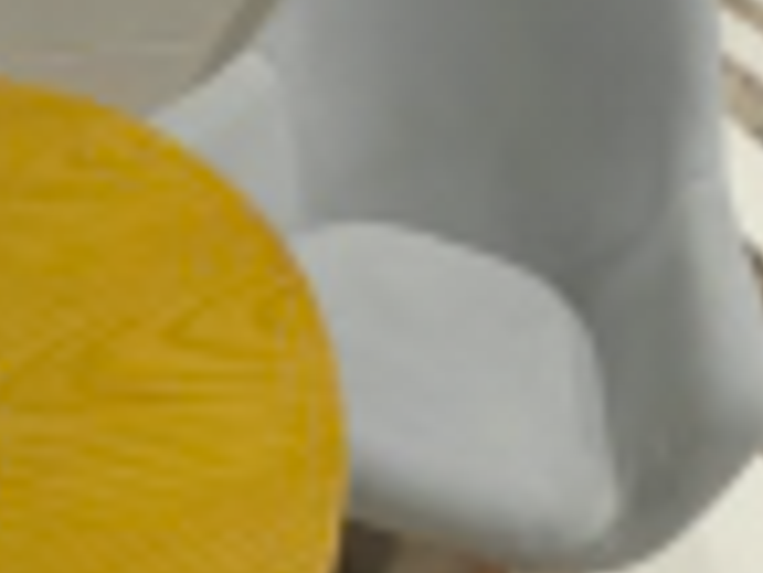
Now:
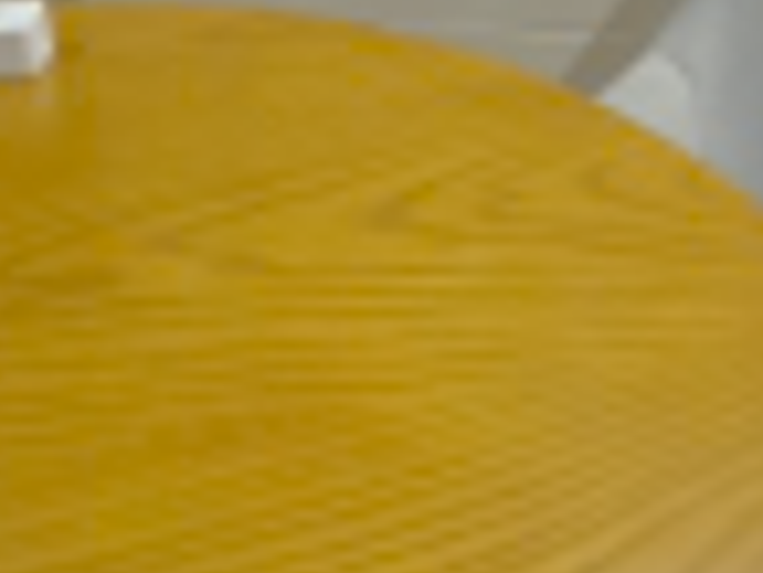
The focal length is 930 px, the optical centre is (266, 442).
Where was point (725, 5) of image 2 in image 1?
[310, 2]
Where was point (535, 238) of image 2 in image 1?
[26, 195]
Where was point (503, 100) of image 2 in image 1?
[40, 113]
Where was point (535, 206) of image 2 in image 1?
[34, 177]
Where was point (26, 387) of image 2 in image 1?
out of view
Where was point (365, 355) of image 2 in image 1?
out of view
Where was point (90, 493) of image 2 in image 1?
out of view
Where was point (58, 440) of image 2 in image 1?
out of view
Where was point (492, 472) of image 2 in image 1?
out of view
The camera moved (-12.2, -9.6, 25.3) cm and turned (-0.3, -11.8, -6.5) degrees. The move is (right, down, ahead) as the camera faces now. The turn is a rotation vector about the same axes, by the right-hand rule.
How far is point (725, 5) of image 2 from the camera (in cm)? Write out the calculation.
Match in image 1: (310, 2)
Lens distortion: too large to triangulate
Depth ~ 75.6 cm
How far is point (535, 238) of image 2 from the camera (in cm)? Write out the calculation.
Match in image 1: (26, 195)
Lens distortion: too large to triangulate
Depth ~ 35.2 cm
